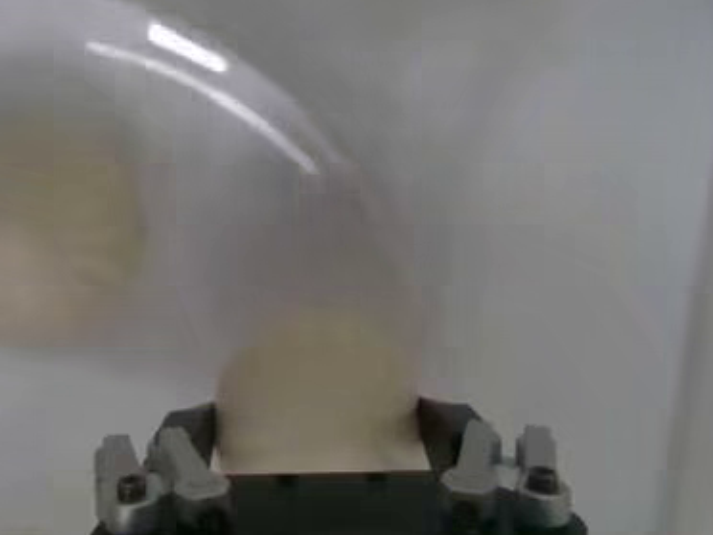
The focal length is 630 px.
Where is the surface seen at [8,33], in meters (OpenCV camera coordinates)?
(-0.135, -0.091, 0.234)

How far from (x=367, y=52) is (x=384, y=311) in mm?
124

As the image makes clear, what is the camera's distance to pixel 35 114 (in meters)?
0.243

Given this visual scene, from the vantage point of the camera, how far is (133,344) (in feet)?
0.859

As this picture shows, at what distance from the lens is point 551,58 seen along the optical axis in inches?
13.41

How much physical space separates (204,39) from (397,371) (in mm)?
169

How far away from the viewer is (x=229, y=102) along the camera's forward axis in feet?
0.868

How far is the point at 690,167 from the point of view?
0.370 metres

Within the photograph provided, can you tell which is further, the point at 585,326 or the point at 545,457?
the point at 585,326

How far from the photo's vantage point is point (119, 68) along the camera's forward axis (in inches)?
9.84

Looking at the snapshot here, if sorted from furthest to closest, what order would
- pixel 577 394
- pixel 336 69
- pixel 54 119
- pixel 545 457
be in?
pixel 577 394
pixel 336 69
pixel 54 119
pixel 545 457

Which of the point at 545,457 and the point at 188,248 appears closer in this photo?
the point at 545,457

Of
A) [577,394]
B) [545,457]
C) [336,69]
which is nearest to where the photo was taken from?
[545,457]

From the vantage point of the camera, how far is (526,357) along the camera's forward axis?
1.099 feet

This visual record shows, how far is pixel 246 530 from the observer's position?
146 millimetres

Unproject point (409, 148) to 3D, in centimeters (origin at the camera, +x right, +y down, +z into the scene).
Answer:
(2.5, -5.8, 31.4)

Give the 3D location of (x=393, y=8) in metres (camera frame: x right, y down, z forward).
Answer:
(0.017, -0.126, 0.311)

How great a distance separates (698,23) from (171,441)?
0.365 meters

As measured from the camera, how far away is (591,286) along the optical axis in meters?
0.349

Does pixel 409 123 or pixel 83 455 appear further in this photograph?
pixel 409 123

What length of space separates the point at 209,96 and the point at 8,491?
0.604 ft

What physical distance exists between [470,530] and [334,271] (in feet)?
0.502

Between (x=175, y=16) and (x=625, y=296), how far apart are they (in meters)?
0.272
